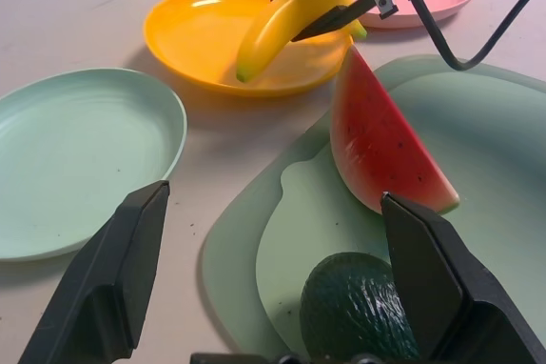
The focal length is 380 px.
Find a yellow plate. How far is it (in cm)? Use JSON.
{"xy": [192, 50], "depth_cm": 38.1}
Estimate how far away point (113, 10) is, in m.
0.466
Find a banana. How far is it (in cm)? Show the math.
Pixel: (282, 30)
Endpoints: (268, 3), (293, 35)
Size in the image = sqrt((293 - 268)^2 + (35 - 3)^2) = 41 px
Physical size ≈ 3.4 cm
Distance from the camera = focal length * physical size / size in the image = 380 * 3.4 / 41 = 31.5 cm
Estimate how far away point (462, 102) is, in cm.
30.2
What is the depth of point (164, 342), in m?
0.212
